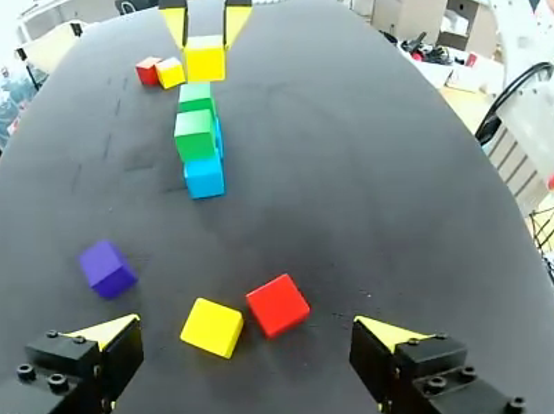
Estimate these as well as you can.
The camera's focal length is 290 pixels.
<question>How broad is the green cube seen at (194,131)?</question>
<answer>A gripper closing on the green cube seen at (194,131) needs an opening of about 3.2 cm.</answer>
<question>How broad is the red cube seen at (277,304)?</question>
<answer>A gripper closing on the red cube seen at (277,304) needs an opening of about 3.2 cm.</answer>
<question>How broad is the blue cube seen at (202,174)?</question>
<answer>A gripper closing on the blue cube seen at (202,174) needs an opening of about 3.3 cm.</answer>
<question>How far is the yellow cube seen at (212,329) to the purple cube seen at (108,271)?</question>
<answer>Between the yellow cube seen at (212,329) and the purple cube seen at (108,271), the distance is 8.8 cm.</answer>
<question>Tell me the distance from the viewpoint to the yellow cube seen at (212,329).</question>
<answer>The yellow cube seen at (212,329) appears at a camera distance of 17.1 cm.</answer>
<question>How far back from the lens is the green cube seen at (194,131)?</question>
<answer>The camera sees the green cube seen at (194,131) at a depth of 22.0 cm.</answer>
